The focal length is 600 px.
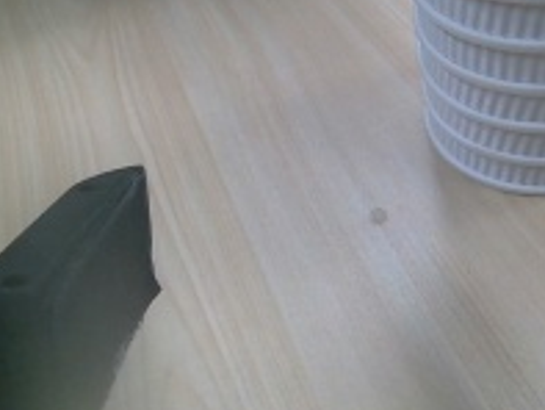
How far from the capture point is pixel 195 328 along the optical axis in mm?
193

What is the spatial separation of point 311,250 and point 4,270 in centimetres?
13.5

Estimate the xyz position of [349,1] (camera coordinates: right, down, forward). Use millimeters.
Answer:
(37, -96, 276)

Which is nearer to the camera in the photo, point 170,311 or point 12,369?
point 12,369

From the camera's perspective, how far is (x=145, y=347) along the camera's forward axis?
19.4cm

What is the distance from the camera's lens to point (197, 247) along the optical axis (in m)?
0.212

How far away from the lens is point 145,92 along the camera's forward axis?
10.83 inches

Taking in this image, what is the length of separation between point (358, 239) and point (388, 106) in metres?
0.061

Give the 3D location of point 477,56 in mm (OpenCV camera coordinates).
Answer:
(55, -39, 154)

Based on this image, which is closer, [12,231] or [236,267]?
[236,267]

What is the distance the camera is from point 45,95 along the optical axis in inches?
11.53

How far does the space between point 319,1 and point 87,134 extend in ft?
0.406

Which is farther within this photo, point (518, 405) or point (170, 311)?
point (170, 311)

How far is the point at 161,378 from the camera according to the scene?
0.186 metres

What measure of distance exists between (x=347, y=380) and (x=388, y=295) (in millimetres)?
28

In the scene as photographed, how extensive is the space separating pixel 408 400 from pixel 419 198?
0.067 m

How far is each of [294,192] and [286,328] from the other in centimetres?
5.2

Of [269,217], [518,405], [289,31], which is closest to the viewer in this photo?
[518,405]

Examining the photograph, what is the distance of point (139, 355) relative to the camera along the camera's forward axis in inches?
7.58

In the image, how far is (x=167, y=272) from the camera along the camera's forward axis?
209 mm

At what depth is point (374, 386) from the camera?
166mm

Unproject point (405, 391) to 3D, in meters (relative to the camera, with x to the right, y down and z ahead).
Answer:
(0.036, 0.050, 0.163)

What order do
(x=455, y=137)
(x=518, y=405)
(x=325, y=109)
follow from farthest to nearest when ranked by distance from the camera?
(x=325, y=109) > (x=455, y=137) > (x=518, y=405)
